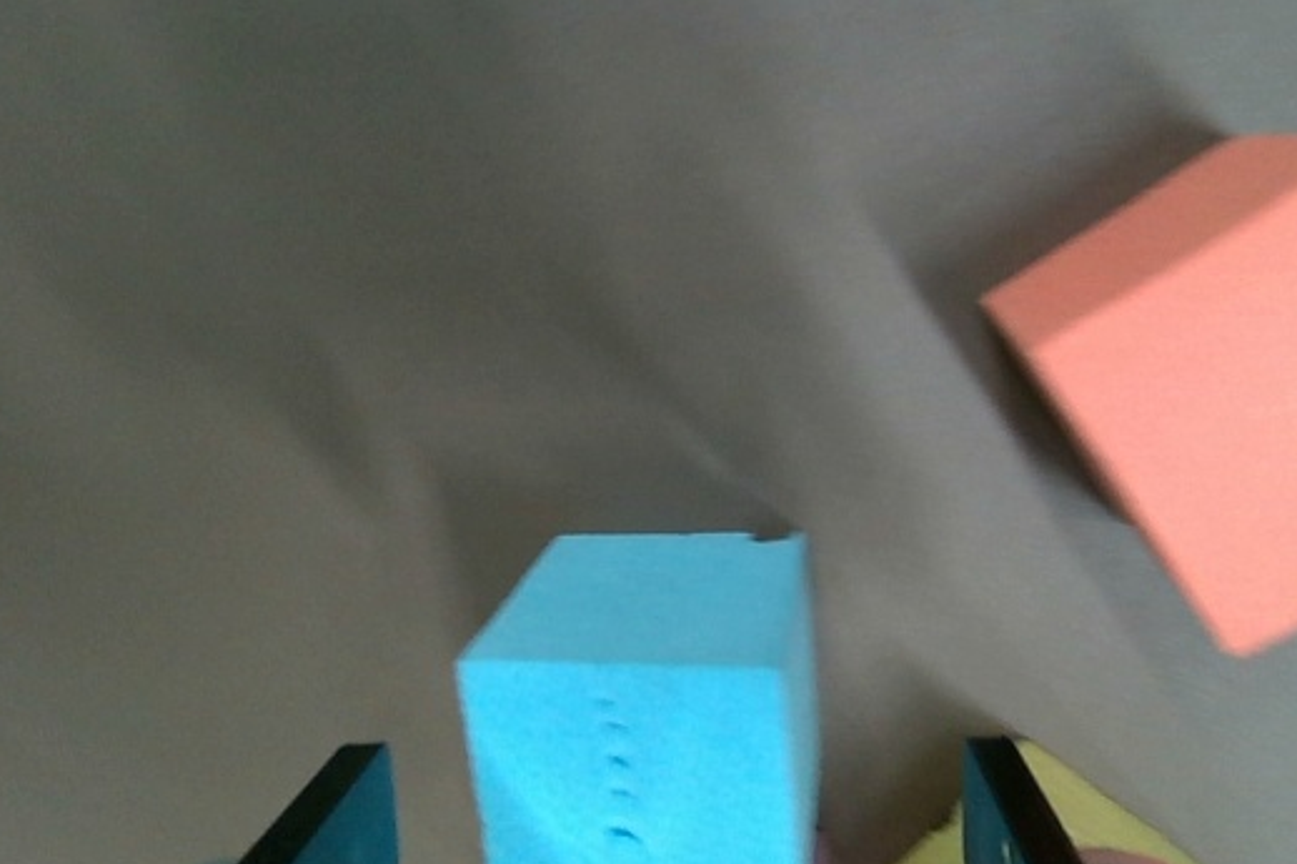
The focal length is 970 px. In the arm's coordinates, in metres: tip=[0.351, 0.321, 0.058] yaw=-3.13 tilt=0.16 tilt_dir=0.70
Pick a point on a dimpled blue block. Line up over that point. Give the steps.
Dimpled blue block: at (642, 677)
Spot straight below the gripper: (682, 748)
Offset right in the picture: about -0.006 m
Offset up in the picture: about 0.012 m
Picture right, in the arm's axes = (cos(yaw), sin(yaw)) = (cos(-3.13), sin(-3.13)) = (-1.000, -0.012)
Picture up, in the arm's axes = (-sin(yaw), cos(yaw)) = (0.012, -1.000)
Move = offset right * picture right + offset up * picture up = -0.006 * (-1.000, -0.012) + 0.012 * (0.012, -1.000) = (0.006, -0.012) m
New position = tip + move = (0.351, 0.321) + (0.006, -0.012) = (0.357, 0.309) m
Length of the move = sqrt(0.006^2 + (-0.012)^2) = 0.013 m
Already lined up (within 0.02 m)? 0.013 < 0.02, so yes
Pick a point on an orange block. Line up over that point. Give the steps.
Orange block: at (1280, 351)
Spot straight below the gripper: (682, 748)
Offset right in the picture: about 0.091 m
Offset up in the picture: about 0.069 m
Picture right, in the arm's axes = (cos(yaw), sin(yaw)) = (cos(-3.13), sin(-3.13)) = (-1.000, -0.012)
Picture up, in the arm's axes = (-sin(yaw), cos(yaw)) = (0.012, -1.000)
Move = offset right * picture right + offset up * picture up = 0.091 * (-1.000, -0.012) + 0.069 * (0.012, -1.000) = (-0.090, -0.070) m
New position = tip + move = (0.351, 0.321) + (-0.090, -0.070) = (0.261, 0.251) m
Length of the move = sqrt((-0.090)^2 + (-0.070)^2) = 0.114 m
Already lined up (within 0.02 m)? 0.114 >= 0.02, so no
